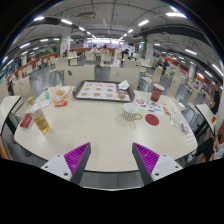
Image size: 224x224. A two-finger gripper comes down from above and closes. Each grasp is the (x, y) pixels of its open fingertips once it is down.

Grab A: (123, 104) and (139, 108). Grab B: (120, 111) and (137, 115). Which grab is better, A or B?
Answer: B

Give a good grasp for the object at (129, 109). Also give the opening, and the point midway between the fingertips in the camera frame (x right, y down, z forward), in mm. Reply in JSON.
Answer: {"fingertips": [[121, 110], [137, 115]], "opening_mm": 90, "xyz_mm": [86, 7, 438]}

